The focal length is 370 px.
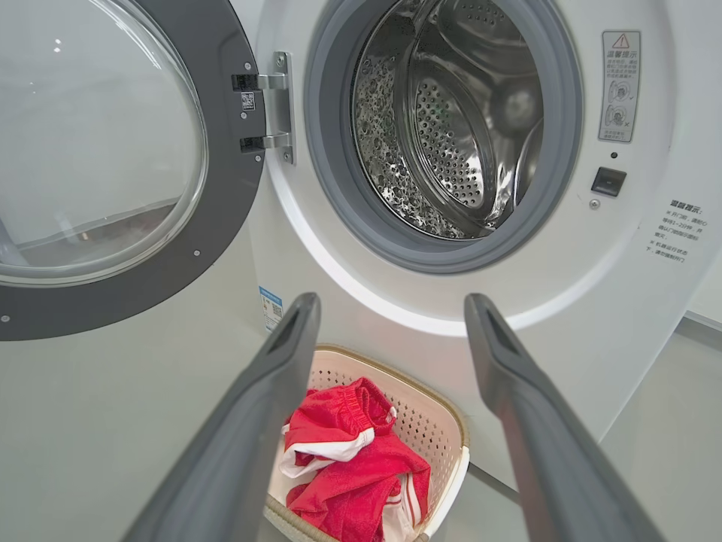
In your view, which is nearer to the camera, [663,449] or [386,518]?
[386,518]

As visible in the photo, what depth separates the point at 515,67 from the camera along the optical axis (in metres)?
0.550

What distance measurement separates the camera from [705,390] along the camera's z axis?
0.638 meters

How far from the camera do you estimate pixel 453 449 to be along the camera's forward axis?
16.58 inches

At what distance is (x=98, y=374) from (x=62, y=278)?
350 mm

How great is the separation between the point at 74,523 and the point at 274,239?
41.4cm

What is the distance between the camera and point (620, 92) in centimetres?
23.9

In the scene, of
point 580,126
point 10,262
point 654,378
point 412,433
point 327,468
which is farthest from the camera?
point 654,378

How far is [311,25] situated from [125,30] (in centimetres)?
16.6

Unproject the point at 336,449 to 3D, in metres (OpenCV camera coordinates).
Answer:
(-0.025, 0.182, 0.382)

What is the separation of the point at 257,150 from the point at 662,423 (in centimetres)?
74.2

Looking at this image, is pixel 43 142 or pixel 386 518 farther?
pixel 386 518

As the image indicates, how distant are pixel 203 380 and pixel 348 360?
0.272m

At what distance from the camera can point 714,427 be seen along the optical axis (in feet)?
1.878

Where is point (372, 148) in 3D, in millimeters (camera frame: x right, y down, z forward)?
(19, -204, 616)

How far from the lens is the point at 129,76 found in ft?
1.003

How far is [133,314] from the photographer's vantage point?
0.410 meters

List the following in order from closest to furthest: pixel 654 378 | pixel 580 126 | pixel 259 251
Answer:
pixel 580 126 < pixel 259 251 < pixel 654 378

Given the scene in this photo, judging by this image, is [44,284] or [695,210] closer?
[695,210]

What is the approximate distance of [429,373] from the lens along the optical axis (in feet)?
1.475

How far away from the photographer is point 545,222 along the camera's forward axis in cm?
31.0

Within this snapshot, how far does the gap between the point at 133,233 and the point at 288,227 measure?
18.7cm

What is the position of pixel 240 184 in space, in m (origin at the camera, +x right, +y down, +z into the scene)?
(-0.139, -0.100, 0.430)
